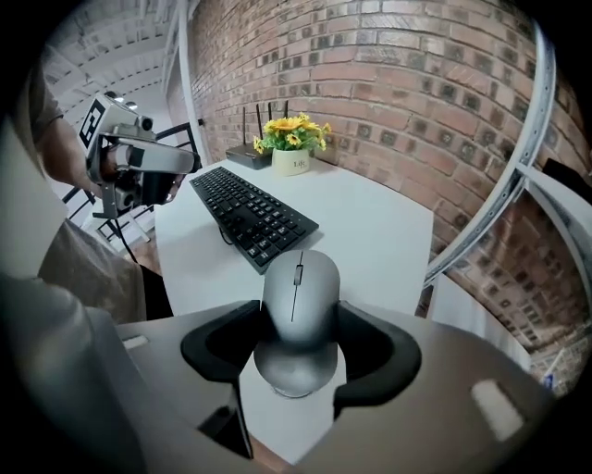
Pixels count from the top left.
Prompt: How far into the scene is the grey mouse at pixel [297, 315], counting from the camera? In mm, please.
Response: Depth: 94 millimeters.

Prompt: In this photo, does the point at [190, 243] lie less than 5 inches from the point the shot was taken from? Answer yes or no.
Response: no

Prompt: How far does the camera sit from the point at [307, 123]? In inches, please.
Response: The point at [307, 123] sits about 13.1 inches away.

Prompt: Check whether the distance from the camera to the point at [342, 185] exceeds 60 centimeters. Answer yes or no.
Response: no

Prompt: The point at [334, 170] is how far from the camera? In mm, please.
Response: Estimated at 461 millimeters.

